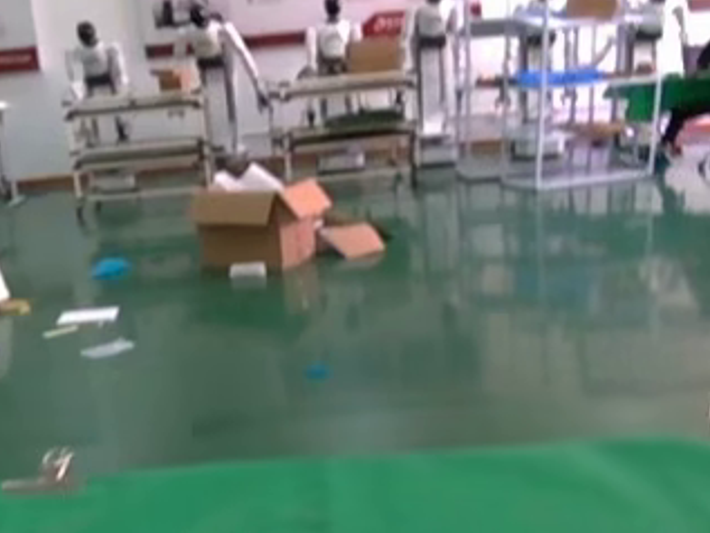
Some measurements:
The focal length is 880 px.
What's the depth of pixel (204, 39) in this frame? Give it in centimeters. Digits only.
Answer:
647.8
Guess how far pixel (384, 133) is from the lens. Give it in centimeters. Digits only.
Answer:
655.9
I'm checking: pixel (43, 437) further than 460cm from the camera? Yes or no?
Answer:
No
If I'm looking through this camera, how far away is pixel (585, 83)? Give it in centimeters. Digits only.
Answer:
645.7
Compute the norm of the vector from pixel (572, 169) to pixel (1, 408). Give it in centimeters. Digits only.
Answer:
474.1
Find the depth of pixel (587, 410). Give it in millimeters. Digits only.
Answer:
2827
